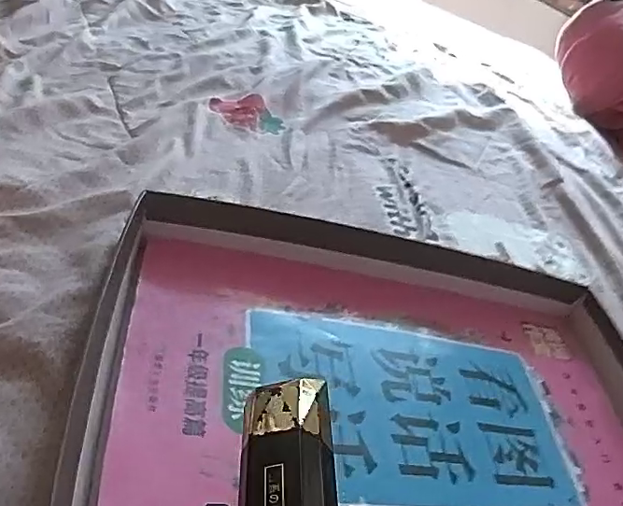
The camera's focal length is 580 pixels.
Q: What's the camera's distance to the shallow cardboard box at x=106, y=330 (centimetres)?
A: Roughly 22.8 centimetres.
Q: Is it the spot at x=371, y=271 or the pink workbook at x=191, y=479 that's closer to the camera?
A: The pink workbook at x=191, y=479 is nearer the lens.
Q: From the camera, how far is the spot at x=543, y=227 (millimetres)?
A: Approximately 530 millimetres.
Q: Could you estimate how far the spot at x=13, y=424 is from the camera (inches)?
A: 7.8 inches or so.
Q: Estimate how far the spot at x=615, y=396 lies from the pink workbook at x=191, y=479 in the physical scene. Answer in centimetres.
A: That's roughly 26.6 centimetres.
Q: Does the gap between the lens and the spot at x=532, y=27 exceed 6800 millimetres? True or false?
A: false
